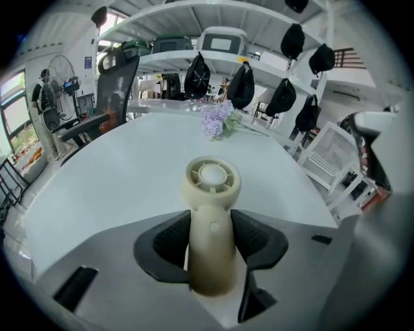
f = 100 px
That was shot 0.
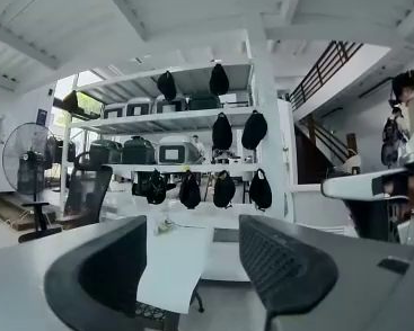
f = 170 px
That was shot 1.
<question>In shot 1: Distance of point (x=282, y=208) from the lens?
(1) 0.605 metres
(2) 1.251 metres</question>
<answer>2</answer>
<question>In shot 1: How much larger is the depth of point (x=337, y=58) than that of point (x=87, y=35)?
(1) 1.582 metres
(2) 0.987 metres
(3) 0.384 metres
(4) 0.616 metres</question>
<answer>1</answer>
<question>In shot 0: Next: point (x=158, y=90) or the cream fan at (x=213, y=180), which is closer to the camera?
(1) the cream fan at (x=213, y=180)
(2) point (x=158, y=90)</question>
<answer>1</answer>
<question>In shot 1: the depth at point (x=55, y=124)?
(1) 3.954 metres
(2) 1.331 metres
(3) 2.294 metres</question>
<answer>1</answer>
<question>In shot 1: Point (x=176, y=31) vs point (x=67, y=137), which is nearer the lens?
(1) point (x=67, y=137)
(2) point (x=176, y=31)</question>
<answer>1</answer>
